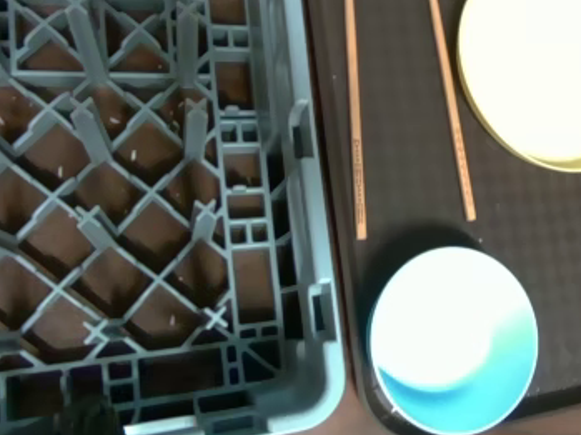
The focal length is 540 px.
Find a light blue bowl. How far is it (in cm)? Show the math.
Pixel: (453, 320)
Opposite edges: (370, 341), (536, 341)
Size in pixels = 536 - 370 = 166 px
Real size ≈ 11.3 cm
Depth = focal length * real size / size in pixels = 540 * 11.3 / 166 = 36.8 cm
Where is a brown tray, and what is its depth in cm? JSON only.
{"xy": [571, 227], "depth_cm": 44.8}
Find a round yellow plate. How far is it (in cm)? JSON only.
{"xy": [550, 55], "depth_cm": 46.7}
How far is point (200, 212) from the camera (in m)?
0.271
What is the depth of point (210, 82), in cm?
35.7
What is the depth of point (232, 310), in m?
0.338
